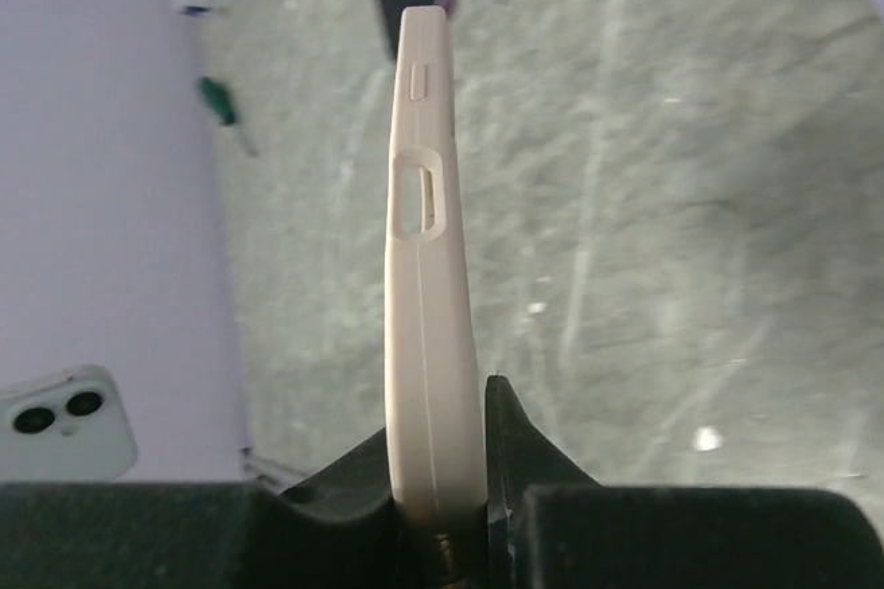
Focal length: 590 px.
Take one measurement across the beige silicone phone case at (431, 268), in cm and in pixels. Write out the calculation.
Actual size ~ 1.2 cm
Edges: (386, 273), (465, 266)
Size in pixels = sqrt((465 - 386)**2 + (273 - 266)**2) = 79 px
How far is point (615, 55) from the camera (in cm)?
24.2
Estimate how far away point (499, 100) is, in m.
0.304
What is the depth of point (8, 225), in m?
0.649
